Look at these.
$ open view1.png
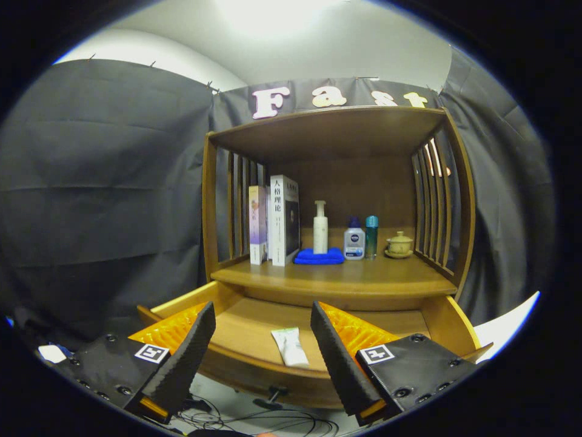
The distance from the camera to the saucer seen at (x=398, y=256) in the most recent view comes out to 521 millimeters.
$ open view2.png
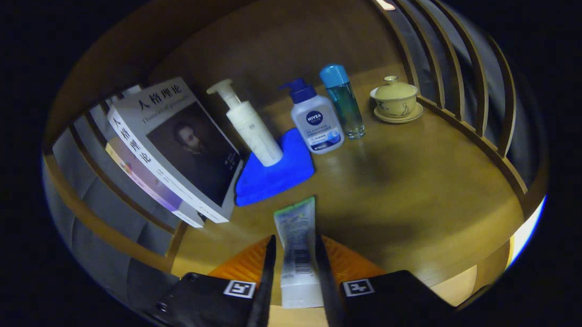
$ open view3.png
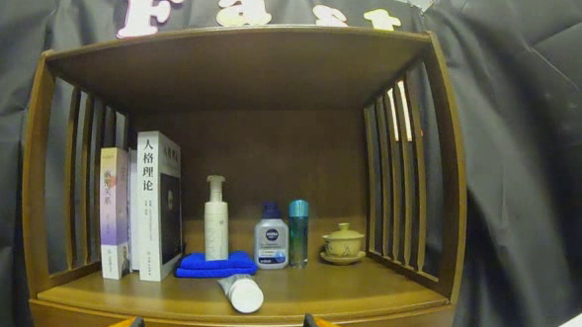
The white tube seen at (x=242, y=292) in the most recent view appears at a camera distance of 329 millimeters.
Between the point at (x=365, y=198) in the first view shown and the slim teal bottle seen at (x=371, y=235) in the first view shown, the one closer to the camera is the slim teal bottle seen at (x=371, y=235) in the first view shown.
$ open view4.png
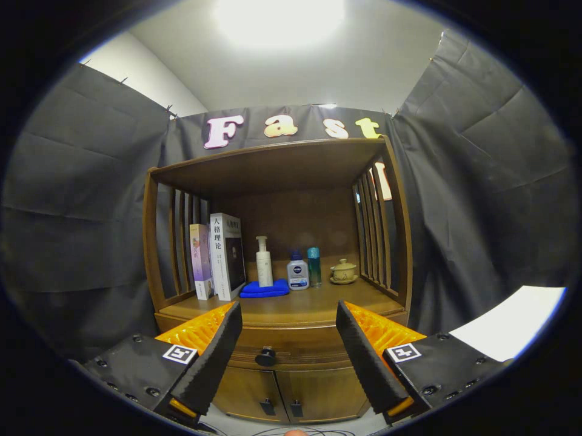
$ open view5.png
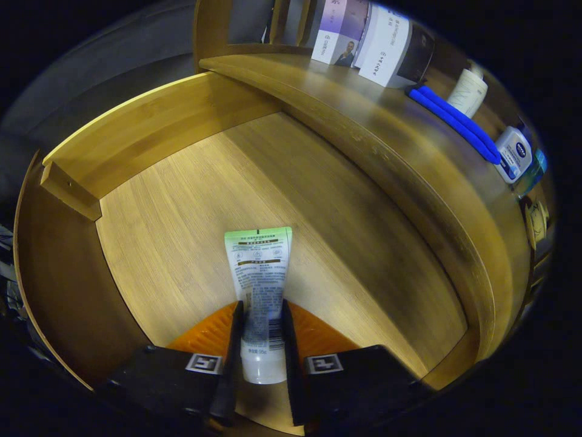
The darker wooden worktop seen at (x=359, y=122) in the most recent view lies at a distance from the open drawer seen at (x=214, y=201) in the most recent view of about 141 millimeters.
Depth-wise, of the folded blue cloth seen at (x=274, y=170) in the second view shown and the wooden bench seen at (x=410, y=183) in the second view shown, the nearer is the wooden bench.
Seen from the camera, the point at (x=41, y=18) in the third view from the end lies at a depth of 942 millimeters.
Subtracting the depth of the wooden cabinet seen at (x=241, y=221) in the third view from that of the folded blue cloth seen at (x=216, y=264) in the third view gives -175 millimeters.
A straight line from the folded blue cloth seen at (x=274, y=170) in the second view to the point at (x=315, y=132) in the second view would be 93 millimeters long.
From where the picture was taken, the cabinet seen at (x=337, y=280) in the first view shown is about 396 millimeters away.
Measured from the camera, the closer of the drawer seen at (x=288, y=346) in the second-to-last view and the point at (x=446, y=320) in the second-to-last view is the drawer seen at (x=288, y=346) in the second-to-last view.
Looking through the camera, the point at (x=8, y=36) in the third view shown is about 756 millimeters away.
